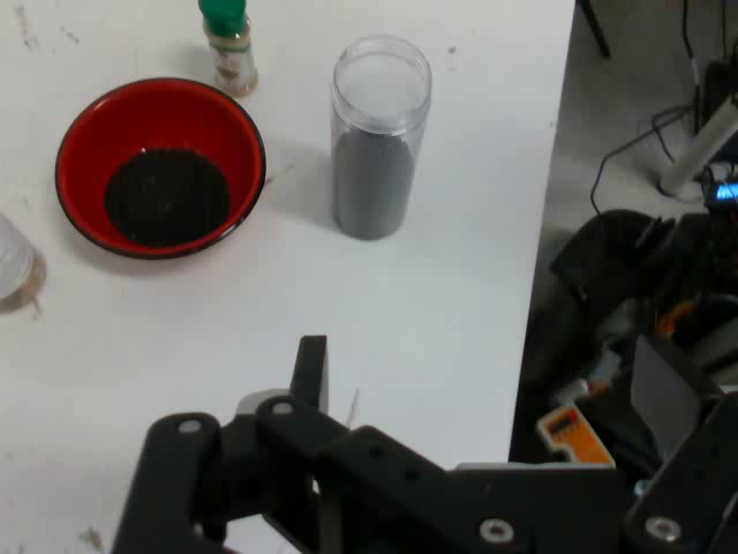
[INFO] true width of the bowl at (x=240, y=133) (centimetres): 15.4
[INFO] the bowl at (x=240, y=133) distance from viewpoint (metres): 0.557
